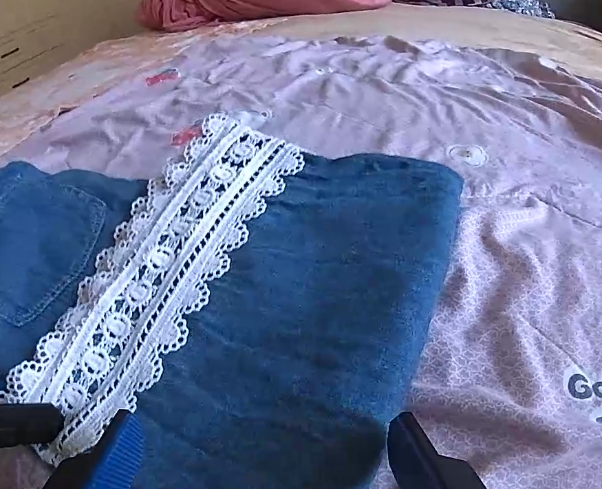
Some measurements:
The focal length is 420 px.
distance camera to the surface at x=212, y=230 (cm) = 20.4
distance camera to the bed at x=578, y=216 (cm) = 23.7
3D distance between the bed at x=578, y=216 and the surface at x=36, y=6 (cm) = 275.2
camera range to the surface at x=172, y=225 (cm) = 20.6
